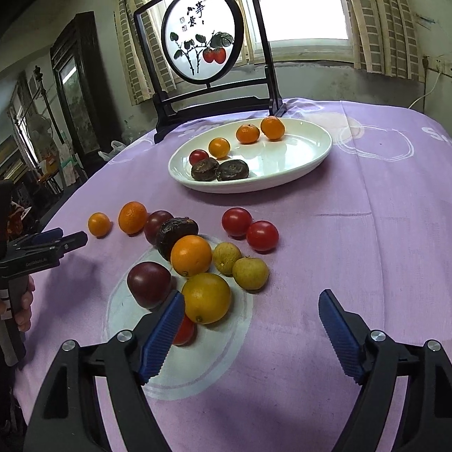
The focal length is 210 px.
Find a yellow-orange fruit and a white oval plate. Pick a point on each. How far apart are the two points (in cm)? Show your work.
Yellow-orange fruit: pixel (206, 297), depth ≈ 14.0 cm
White oval plate: pixel (286, 156), depth ≈ 30.5 cm
Offset across the image ≈ 18.2 cm
Depth offset = 30.5 - 14.0 = 16.5 cm
Total distance = √(offset across the image² + depth offset²) = √(18.2² + 16.5²) = 24.6 cm
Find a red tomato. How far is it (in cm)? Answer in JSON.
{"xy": [185, 332], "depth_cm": 13.9}
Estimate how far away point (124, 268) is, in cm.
21.5
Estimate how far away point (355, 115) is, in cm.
38.7
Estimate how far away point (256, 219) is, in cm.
23.1
